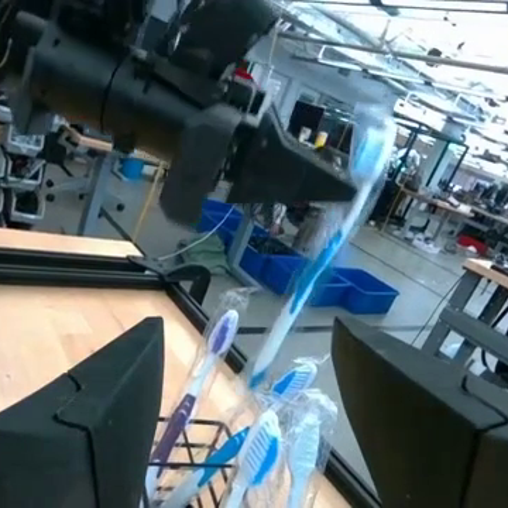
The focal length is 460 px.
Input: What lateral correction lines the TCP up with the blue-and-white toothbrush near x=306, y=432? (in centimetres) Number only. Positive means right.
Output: 4.0
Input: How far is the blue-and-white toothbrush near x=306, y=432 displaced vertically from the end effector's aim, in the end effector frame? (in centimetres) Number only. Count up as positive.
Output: -10.3
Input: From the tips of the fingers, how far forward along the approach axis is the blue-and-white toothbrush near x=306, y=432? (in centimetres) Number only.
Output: 8.1
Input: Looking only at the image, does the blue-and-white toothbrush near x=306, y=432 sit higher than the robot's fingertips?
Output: no
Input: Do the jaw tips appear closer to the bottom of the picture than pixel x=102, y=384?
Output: no
